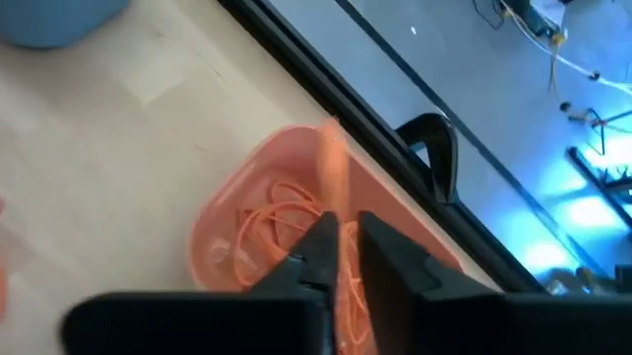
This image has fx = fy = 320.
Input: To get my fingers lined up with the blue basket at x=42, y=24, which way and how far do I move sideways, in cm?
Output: Best guess: 15.3 cm to the left.
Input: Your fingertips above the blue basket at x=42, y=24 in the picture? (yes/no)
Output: No.
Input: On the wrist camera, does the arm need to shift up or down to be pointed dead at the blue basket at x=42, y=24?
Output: Camera frame says up.
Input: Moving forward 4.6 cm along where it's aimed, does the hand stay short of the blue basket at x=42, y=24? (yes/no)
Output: Yes.
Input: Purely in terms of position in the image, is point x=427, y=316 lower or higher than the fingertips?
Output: In the image, point x=427, y=316 appears lower than the fingertips.
